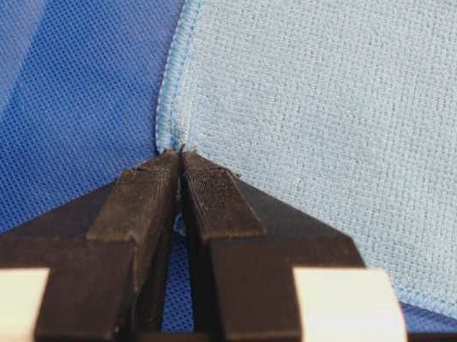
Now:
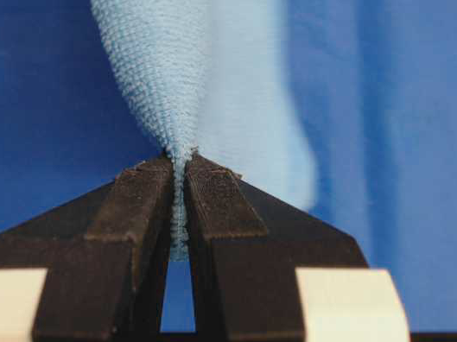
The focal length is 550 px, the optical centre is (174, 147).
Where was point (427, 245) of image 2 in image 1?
out of view
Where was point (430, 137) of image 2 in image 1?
out of view
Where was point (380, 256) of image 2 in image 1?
out of view
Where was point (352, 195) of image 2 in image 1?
out of view
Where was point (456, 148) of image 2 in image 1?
out of view
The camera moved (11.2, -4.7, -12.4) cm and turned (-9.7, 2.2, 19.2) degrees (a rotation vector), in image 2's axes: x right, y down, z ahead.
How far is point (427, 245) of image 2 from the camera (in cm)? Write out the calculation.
Match in image 1: out of view, so can't triangulate
Estimated depth ≈ 29.2 cm
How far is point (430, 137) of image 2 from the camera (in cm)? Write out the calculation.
Match in image 1: out of view, so can't triangulate
Estimated depth ≈ 29.3 cm
